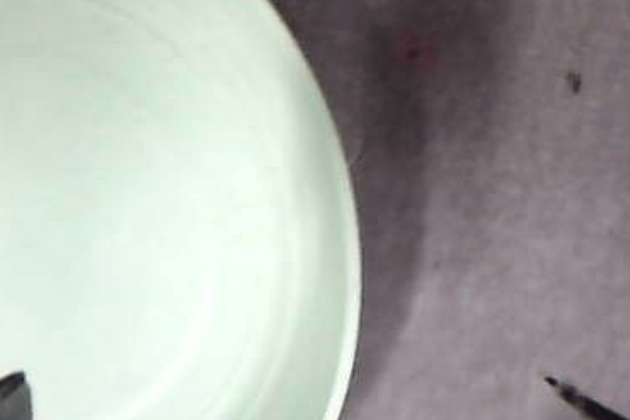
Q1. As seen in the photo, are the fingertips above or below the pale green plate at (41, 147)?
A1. below

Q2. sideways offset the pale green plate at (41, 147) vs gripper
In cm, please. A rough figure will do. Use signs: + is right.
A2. -7

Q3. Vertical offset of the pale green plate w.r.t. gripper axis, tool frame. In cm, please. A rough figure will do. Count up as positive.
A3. 2

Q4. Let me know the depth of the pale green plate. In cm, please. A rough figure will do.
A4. 22

